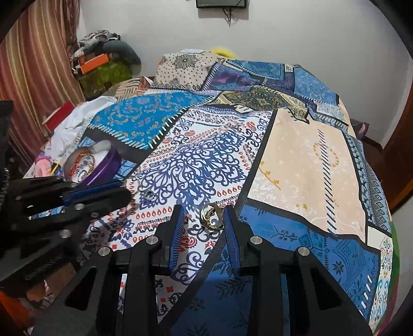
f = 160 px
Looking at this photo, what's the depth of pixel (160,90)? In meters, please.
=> 0.523 meters
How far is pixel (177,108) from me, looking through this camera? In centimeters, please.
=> 31.4 centimeters
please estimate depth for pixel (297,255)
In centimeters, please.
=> 6.1 centimeters
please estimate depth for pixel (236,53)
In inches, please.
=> 42.1 inches
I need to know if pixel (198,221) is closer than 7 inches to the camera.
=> Yes
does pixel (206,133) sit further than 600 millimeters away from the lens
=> No
